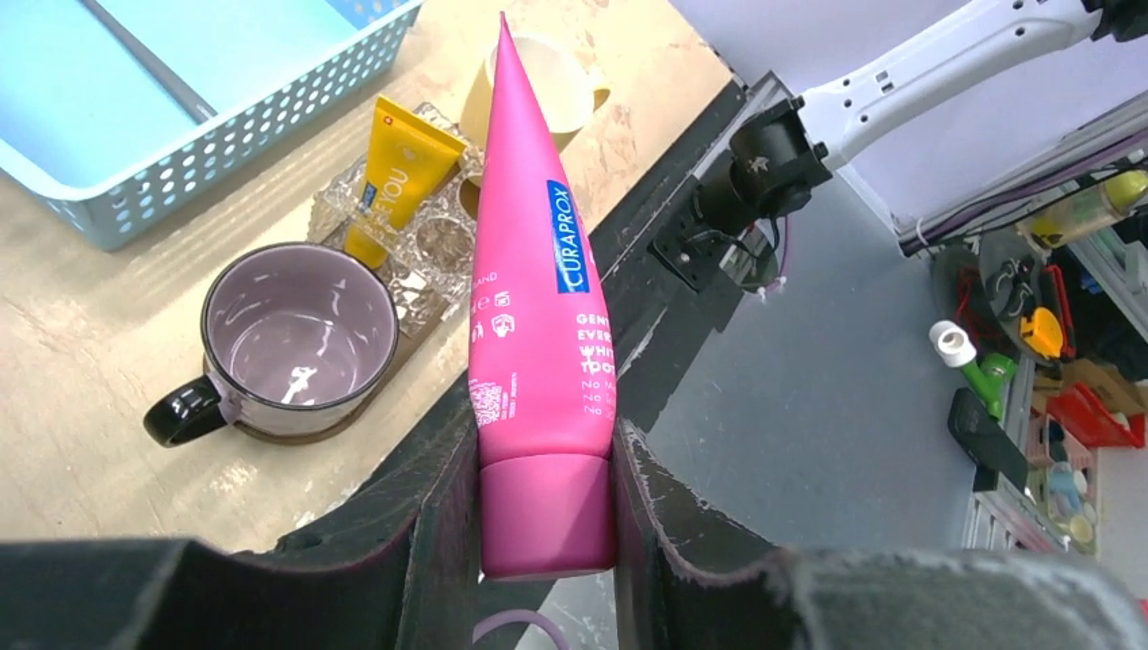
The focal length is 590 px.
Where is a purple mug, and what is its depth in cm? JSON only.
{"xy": [297, 321], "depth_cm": 35.2}
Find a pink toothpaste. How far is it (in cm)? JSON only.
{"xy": [539, 378], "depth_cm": 12.4}
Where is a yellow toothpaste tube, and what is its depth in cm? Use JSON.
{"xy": [412, 149], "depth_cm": 29.5}
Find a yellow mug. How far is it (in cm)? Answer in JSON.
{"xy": [571, 91], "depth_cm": 42.8}
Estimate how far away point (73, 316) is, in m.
0.335
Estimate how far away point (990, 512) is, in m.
0.690
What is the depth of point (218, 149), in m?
0.358
